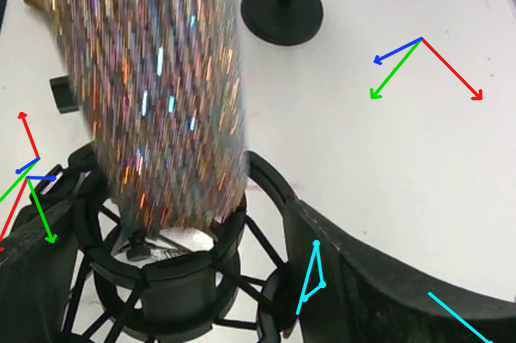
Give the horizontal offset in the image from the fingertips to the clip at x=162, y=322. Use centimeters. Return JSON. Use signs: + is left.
{"left_cm": 0.6}
